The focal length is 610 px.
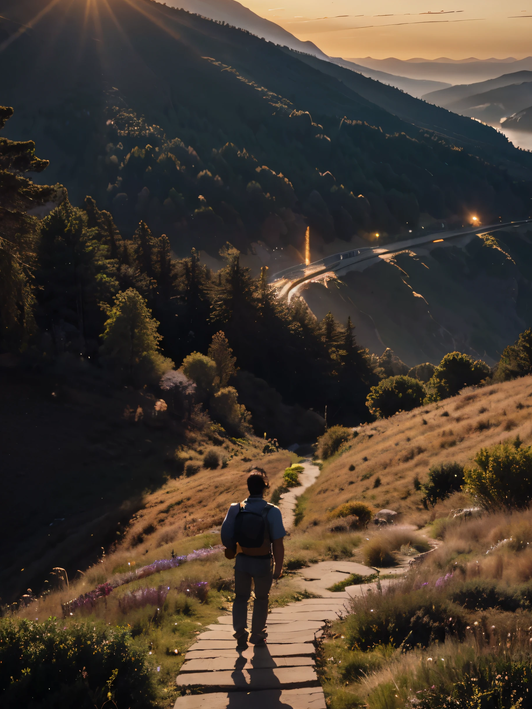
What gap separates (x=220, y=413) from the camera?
45.6 metres

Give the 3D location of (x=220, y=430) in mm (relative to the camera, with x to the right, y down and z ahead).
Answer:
(-3045, 5247, 41600)

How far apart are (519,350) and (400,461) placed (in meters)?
28.7

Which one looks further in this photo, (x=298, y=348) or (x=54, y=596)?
(x=298, y=348)

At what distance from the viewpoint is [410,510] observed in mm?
17023

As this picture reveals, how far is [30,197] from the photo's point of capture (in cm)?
2987

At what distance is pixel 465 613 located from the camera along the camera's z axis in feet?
19.8

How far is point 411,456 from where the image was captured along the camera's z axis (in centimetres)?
2333

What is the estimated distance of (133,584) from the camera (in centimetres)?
1005

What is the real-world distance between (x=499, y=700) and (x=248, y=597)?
3336mm

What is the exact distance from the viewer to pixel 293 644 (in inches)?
253

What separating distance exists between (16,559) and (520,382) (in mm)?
24702

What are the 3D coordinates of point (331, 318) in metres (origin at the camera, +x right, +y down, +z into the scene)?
(7.84, -4.21, 70.92)

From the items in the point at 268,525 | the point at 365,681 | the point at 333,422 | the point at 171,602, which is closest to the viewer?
the point at 365,681

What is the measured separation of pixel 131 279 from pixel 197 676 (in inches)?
2216

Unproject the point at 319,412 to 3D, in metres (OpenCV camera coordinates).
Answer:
(5.79, 6.20, 64.17)

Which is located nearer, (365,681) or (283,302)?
(365,681)

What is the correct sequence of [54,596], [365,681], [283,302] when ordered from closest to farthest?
[365,681], [54,596], [283,302]

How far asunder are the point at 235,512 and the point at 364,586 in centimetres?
323

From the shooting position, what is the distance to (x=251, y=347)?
64.6 meters

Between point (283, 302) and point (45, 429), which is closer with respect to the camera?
point (45, 429)

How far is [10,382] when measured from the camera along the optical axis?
32.0 metres

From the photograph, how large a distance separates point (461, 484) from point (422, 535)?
434 centimetres
